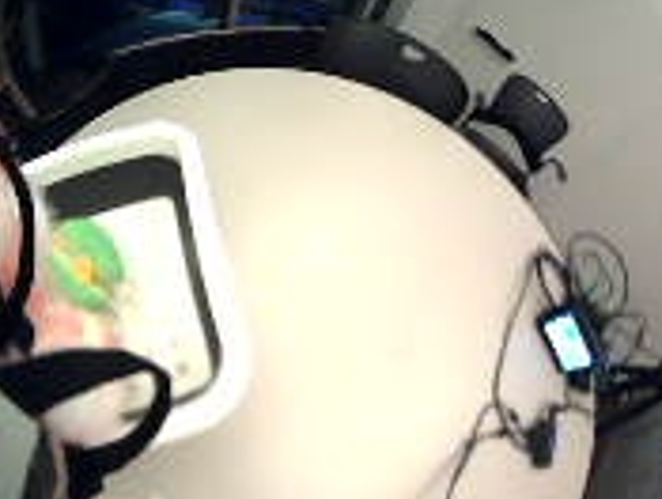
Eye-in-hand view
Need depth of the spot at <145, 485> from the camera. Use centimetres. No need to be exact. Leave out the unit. 21
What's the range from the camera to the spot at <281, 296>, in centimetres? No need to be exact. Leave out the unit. 35
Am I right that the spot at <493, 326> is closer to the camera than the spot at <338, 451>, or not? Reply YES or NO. NO
